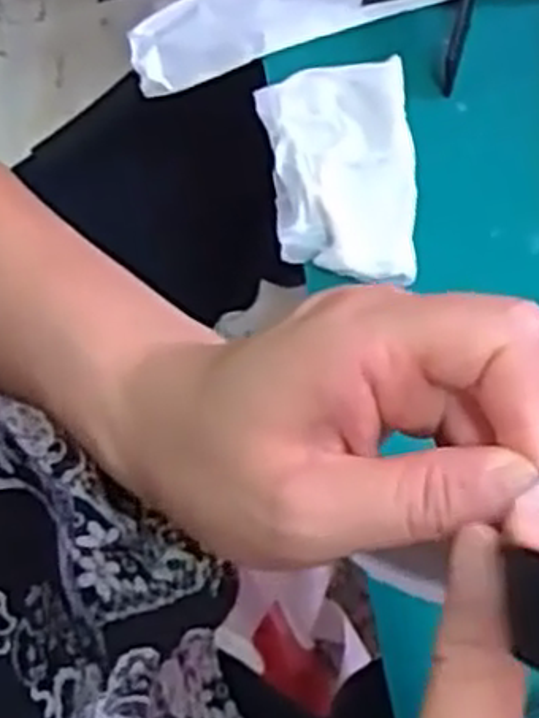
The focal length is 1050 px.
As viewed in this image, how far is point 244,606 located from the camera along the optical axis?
3.208ft

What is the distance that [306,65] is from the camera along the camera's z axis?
1.547 feet

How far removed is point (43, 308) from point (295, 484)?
11.1 centimetres

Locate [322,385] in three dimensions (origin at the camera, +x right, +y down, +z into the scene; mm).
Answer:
(12, 6, 236)

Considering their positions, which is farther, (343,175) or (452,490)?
(343,175)

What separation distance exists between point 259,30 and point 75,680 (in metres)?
0.287

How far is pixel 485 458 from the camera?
0.231 metres

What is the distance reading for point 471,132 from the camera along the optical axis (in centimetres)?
45.6

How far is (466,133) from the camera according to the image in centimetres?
45.7

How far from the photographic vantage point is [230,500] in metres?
0.246

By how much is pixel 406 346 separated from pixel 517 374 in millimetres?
25

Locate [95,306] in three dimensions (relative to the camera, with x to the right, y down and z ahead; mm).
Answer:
(-49, -16, 312)

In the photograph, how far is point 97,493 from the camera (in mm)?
540

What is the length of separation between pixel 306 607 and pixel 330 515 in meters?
0.927

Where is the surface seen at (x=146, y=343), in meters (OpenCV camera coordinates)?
(-0.033, -0.005, 0.299)

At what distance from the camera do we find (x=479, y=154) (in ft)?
1.489

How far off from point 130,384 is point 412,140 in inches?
8.85

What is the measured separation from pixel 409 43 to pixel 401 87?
0.026 metres

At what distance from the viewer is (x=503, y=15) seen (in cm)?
46.1
